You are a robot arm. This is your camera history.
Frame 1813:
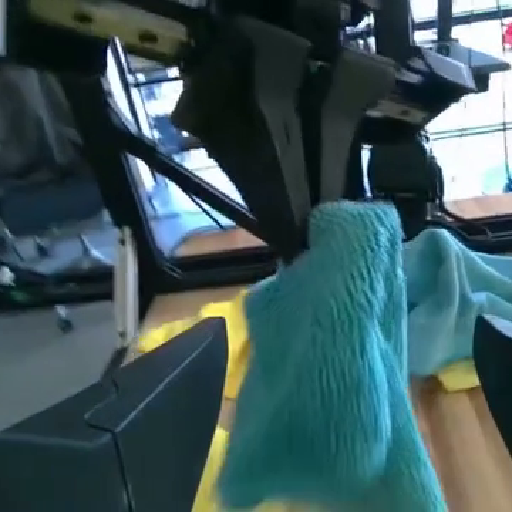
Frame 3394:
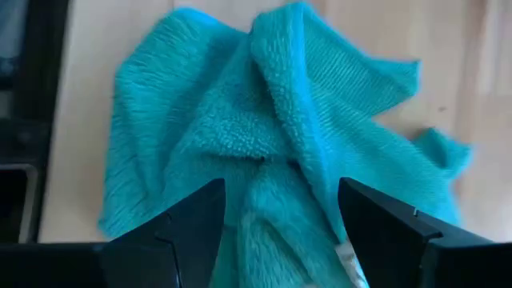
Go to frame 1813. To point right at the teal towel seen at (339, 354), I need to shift 0.4 centimetres left and 1.2 centimetres down.
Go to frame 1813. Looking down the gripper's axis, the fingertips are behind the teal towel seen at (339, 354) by 1.0 centimetres.
